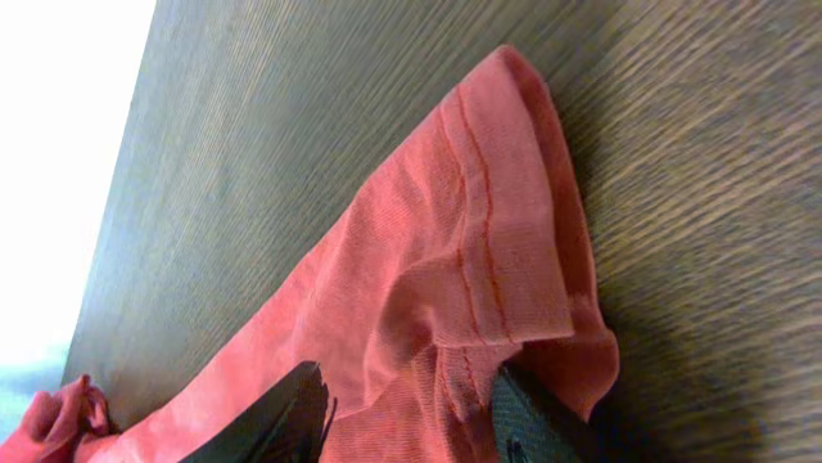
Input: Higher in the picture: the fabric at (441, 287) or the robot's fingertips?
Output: The fabric at (441, 287).
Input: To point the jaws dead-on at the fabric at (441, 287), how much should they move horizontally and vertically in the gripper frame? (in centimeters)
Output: 0.8 to the right / 2.1 up
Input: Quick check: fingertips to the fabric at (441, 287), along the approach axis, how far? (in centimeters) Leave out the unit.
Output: 0.7
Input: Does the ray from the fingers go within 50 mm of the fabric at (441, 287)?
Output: Yes.
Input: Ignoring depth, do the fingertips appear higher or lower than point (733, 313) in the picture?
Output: Lower.
